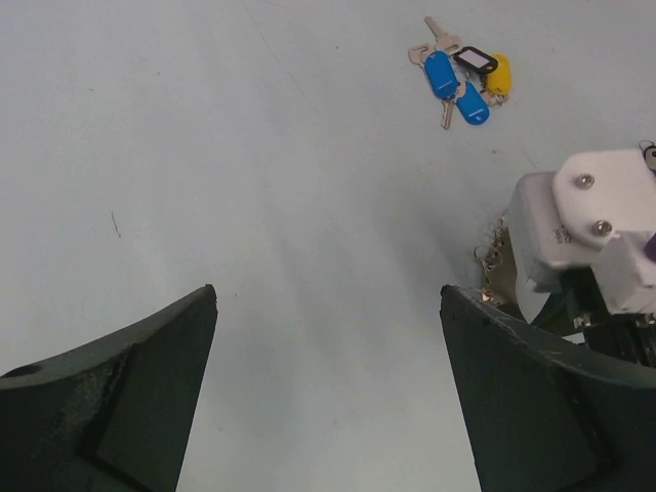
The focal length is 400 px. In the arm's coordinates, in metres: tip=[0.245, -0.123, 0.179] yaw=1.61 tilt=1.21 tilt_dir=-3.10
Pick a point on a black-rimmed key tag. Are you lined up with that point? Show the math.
Black-rimmed key tag: pixel (469, 56)
Spot straight below the gripper: (332, 342)
Error right in the picture ≈ 0.133 m
Error up in the picture ≈ 0.262 m
Picture right, in the arm's axes = (cos(yaw), sin(yaw)) = (cos(1.61), sin(1.61)) = (-0.039, 0.999)
Picture up, in the arm's axes = (-sin(yaw), cos(yaw)) = (-0.999, -0.039)
Move = error right × picture right + error up × picture up = 0.133 × (-0.039, 0.999) + 0.262 × (-0.999, -0.039) = (-0.267, 0.123) m
Target = tip + move = (0.245, -0.123) + (-0.267, 0.123) = (-0.022, 0.000) m
Distance to move = √((-0.267)² + 0.123²) = 0.294 m
Lined up (within 0.02 m)? 0.294 ≥ 0.02, so no
